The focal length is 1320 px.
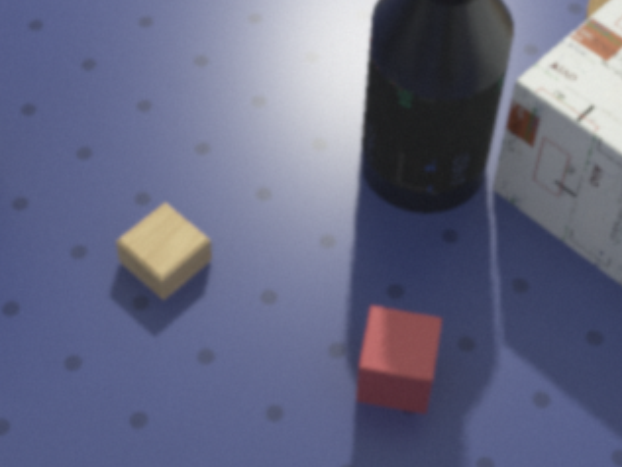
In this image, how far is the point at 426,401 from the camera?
50.0cm

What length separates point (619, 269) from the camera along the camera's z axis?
21.13 inches

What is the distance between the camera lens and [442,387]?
515 millimetres

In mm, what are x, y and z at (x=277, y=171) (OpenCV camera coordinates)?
(-14, -27, 572)

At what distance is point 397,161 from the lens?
537 mm

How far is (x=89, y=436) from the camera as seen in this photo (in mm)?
501

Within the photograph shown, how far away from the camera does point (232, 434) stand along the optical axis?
50.3cm

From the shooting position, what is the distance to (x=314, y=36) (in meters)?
0.617

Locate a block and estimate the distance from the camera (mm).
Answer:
(399, 360), 491 mm

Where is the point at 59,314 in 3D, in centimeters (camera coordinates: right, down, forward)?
(-10.0, 3.2, 53.0)

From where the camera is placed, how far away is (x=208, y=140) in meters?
0.581
